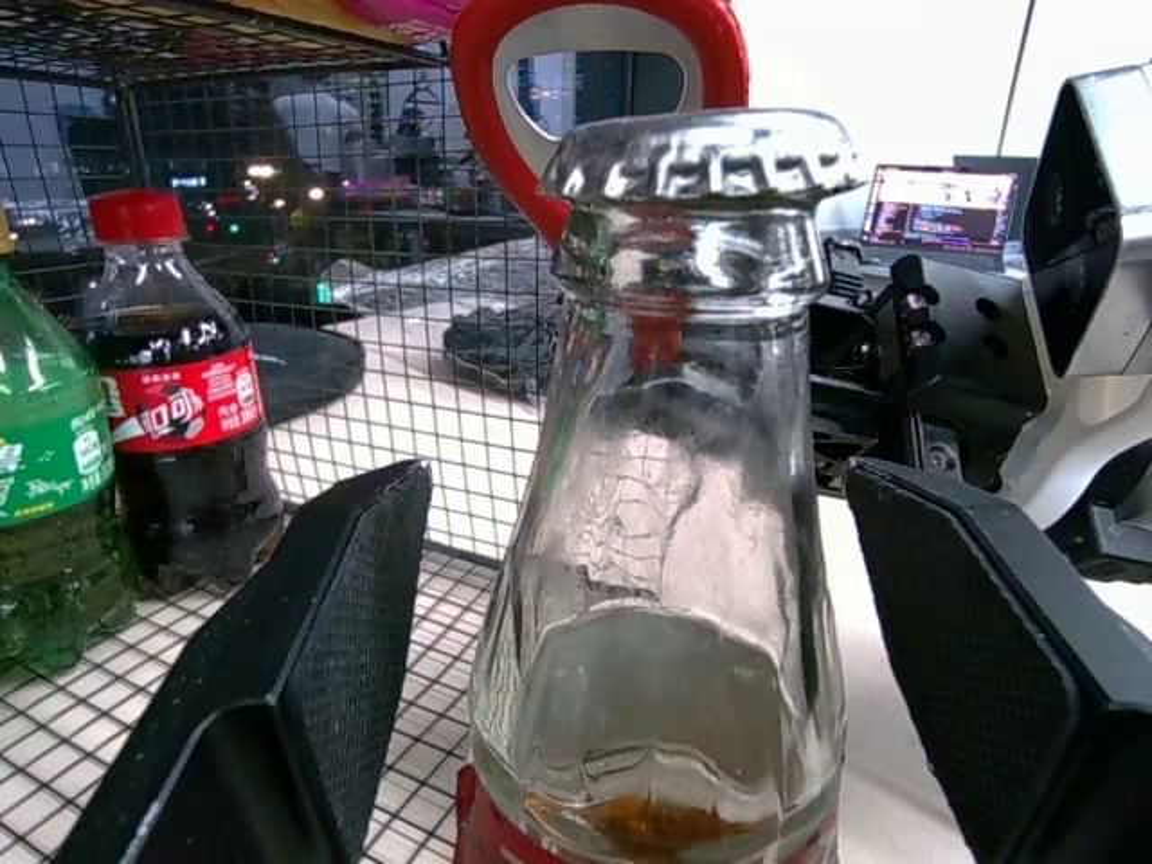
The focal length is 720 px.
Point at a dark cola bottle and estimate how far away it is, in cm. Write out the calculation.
Location: (182, 450)
Opposite edges: (130, 189), (224, 579)
Span in the image = √((224 - 130)² + (579 - 189)²) = 401 px
True span ≈ 15.3 cm
Depth = focal length · true span / span in the image = 720 · 15.3 / 401 = 27.5 cm
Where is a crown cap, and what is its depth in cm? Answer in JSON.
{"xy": [701, 159], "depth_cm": 7.1}
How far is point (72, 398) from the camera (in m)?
0.226
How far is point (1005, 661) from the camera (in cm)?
6.5
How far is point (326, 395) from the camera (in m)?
0.485
